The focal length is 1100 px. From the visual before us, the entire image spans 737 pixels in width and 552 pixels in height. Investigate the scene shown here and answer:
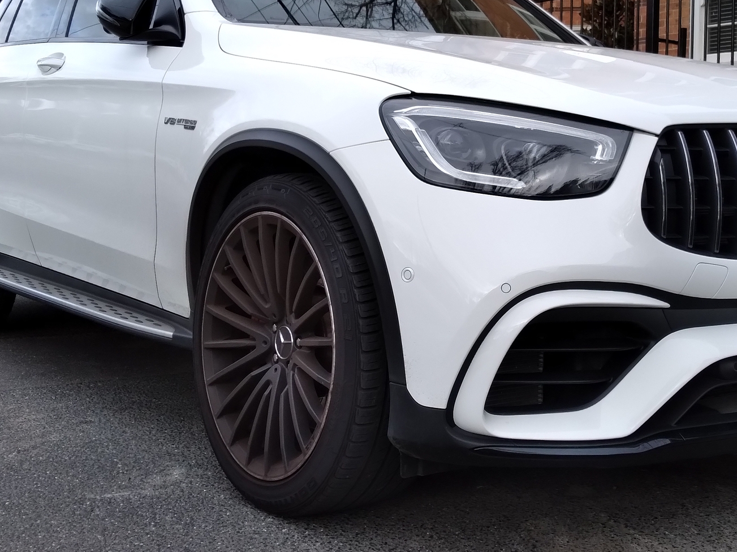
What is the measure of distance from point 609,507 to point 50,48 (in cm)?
283

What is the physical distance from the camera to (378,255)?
2546 millimetres

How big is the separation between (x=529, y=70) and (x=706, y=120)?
0.44 meters

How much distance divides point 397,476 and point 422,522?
27 centimetres

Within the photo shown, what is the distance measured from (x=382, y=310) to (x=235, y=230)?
666 mm

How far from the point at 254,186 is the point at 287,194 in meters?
0.19

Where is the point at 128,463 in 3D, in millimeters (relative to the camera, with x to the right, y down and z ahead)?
(-738, 576, 3543)

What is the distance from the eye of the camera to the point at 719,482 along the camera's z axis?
3.26 m

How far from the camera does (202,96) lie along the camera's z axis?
10.8 feet

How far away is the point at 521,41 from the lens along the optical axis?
140 inches

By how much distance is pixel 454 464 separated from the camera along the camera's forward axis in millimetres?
2494

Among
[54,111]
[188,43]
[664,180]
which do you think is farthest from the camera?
[54,111]

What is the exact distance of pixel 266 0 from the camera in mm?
3520

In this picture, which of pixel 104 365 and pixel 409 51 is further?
pixel 104 365

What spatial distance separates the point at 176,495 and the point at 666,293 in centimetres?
157

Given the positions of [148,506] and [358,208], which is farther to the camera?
[148,506]

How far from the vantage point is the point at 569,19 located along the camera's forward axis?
1077cm

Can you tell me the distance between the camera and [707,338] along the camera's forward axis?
2400 mm

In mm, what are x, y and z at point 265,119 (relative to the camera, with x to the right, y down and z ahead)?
(-272, -418, 2946)

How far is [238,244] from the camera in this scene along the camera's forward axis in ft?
10.0

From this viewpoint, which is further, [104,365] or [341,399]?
[104,365]

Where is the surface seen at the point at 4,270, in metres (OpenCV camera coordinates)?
(-1.53, -0.03, 4.81)

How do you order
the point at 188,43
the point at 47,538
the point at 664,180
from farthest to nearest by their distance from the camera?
the point at 188,43, the point at 47,538, the point at 664,180
